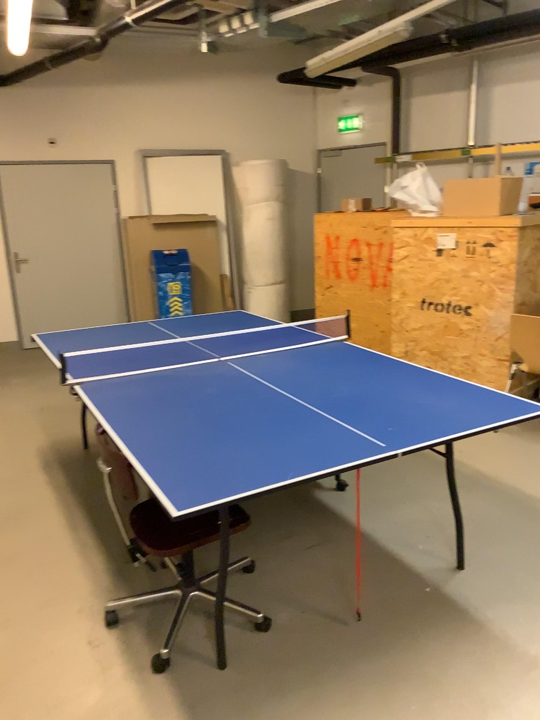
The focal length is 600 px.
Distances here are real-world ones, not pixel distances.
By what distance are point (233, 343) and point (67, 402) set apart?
2.08 meters

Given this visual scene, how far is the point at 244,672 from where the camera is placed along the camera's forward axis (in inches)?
79.2

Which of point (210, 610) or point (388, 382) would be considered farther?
point (388, 382)

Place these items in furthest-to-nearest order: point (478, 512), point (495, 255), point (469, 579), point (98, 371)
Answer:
point (495, 255) > point (478, 512) > point (98, 371) > point (469, 579)

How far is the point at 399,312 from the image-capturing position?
15.8 feet

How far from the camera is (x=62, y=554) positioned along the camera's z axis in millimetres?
2748

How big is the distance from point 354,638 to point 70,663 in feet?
3.29

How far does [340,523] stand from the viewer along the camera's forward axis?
2943 millimetres

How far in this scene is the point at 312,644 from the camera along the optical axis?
212cm

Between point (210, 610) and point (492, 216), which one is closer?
point (210, 610)

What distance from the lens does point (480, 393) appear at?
8.22 ft

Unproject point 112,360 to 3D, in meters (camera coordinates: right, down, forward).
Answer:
(-0.77, 0.04, 2.94)

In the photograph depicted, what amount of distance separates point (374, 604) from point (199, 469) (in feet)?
3.24

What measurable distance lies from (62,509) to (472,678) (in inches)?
84.1

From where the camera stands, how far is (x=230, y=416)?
2.30 metres

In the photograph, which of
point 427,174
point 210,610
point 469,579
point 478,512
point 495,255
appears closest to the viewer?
point 210,610

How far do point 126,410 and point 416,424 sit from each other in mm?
1111

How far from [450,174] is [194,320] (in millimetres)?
2151

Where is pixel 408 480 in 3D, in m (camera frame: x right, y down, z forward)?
(0.77, 0.72, 3.32)

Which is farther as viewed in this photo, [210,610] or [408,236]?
[408,236]

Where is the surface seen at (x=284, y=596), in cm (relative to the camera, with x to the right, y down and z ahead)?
(6, 98, 239)

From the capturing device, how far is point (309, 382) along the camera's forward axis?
2682mm

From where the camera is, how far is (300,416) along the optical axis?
7.47ft
